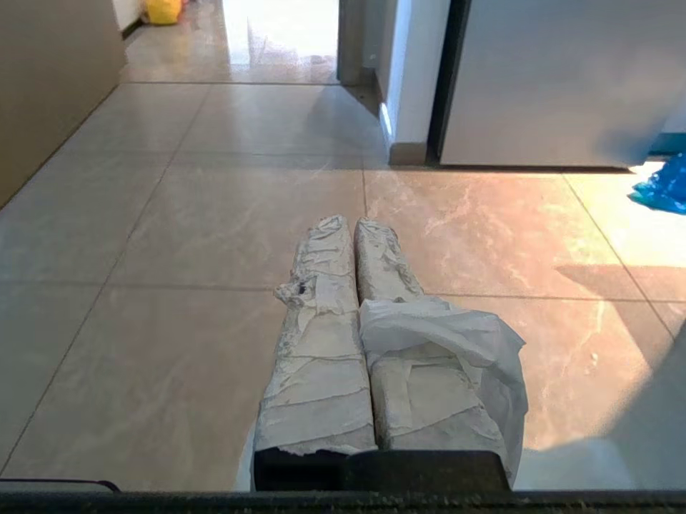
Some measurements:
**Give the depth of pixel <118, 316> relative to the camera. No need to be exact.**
975 mm

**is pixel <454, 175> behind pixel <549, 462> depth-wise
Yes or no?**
Yes

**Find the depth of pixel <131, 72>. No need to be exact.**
2085 mm

